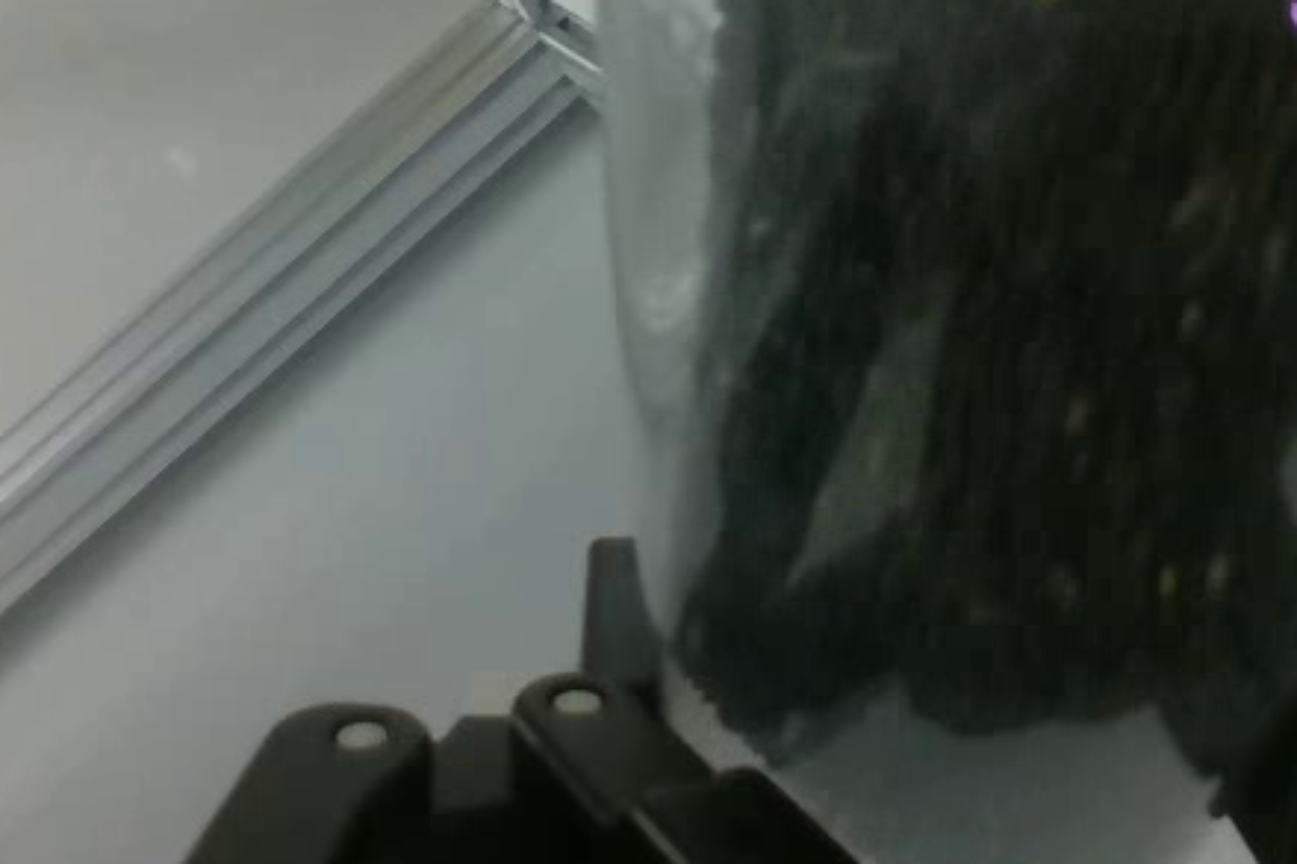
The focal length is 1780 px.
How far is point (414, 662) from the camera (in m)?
0.842
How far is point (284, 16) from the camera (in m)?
1.240
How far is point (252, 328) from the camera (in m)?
0.995
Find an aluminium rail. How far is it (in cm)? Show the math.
Pixel: (119, 443)
Edge pixels: (45, 399), (131, 496)
Apparent span = √((131 − 45)² + (496 − 399)²) = 130 px
Real span ≈ 7.1 cm
Distance = focal length × real span ÷ apparent span = 1780 × 7.1 ÷ 130 = 97.2 cm
